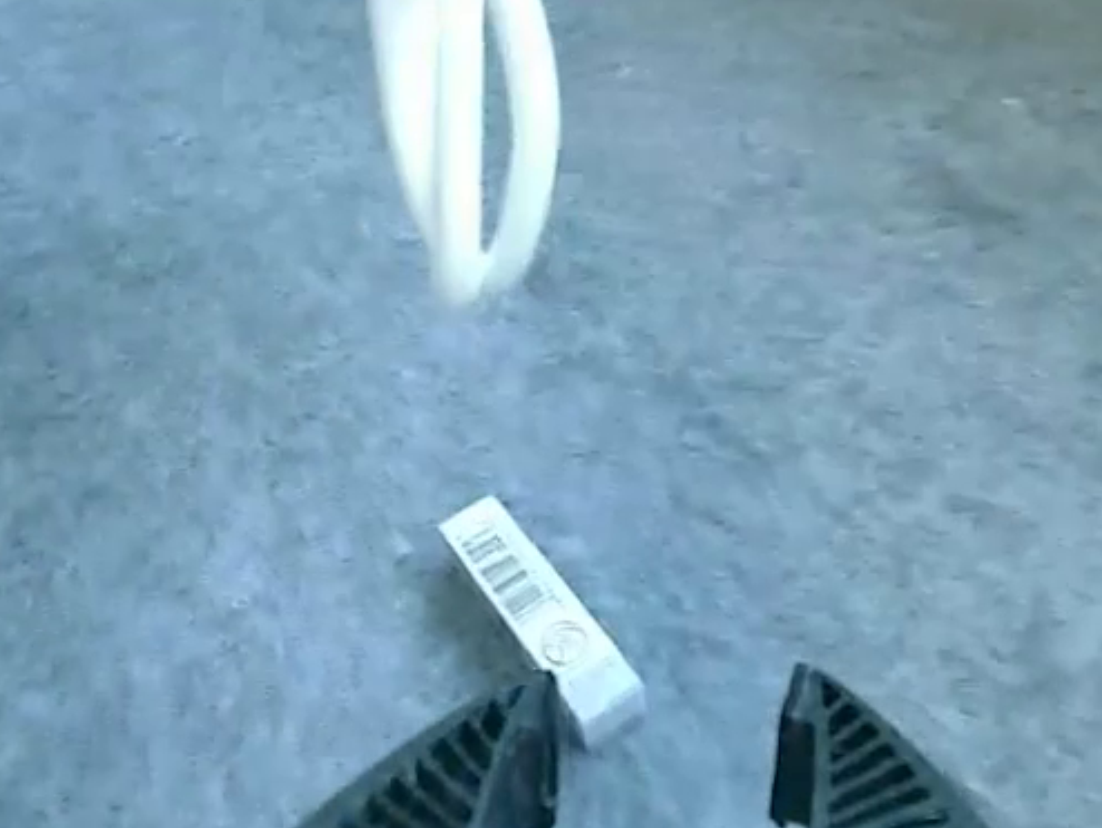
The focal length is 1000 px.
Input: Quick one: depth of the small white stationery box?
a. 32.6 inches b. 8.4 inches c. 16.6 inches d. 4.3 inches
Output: b
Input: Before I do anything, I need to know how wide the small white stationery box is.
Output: 0.6 inches
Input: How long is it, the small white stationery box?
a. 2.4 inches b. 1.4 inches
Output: a
